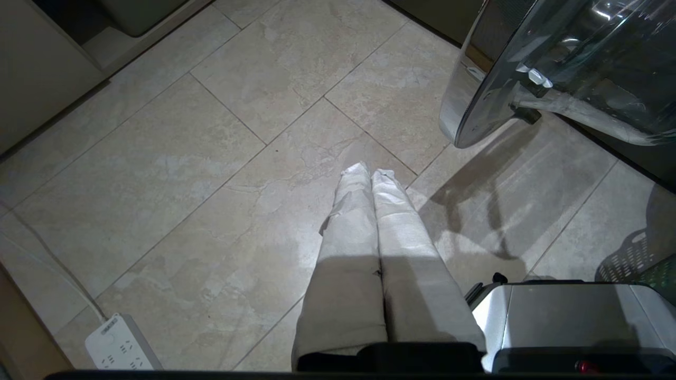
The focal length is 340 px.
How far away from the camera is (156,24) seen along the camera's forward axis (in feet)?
3.145

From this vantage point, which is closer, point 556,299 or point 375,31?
point 556,299

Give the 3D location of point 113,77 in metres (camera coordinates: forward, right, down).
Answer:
(0.958, -0.633, -0.326)

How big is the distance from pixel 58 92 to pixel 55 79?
0.130ft

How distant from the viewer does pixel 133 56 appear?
96.4 cm

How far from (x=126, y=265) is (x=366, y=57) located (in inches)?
32.23

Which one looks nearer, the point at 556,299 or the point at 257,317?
the point at 556,299

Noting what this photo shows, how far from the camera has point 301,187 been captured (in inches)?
33.68

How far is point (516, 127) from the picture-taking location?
2.935 ft

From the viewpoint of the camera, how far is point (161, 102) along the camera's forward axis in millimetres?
936

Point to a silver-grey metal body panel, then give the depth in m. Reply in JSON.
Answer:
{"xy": [570, 311], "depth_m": 0.517}

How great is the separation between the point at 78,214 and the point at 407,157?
832 mm

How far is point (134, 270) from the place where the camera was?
80.0cm

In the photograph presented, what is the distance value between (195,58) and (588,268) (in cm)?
114.6

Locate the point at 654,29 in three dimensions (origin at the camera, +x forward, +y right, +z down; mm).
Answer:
(243, 225, -117)

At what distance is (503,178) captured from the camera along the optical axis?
850mm

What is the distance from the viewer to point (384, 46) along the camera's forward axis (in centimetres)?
98.3

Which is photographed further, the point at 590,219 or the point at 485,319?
the point at 590,219
